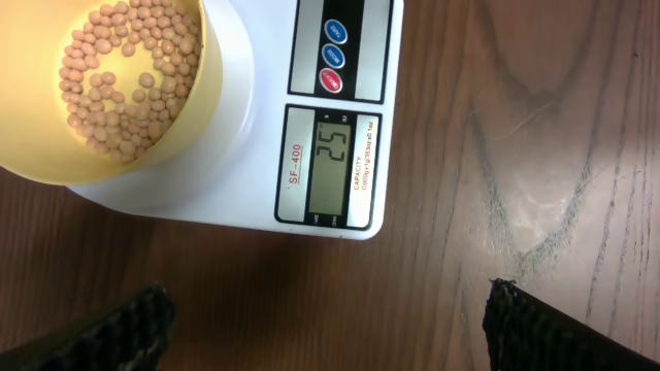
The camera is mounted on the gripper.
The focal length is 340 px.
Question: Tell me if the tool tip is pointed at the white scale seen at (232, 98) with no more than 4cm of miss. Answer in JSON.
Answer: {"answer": false}

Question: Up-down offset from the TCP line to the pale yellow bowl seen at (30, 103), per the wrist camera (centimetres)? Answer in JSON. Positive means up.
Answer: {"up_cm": 3.6}

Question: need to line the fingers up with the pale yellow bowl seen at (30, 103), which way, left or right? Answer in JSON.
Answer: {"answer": "left"}

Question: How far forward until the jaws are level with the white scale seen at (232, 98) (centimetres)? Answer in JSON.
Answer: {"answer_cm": 11.7}

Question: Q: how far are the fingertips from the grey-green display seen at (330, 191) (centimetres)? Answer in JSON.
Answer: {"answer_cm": 10.4}

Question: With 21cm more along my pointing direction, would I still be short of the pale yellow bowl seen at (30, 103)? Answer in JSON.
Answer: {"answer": false}

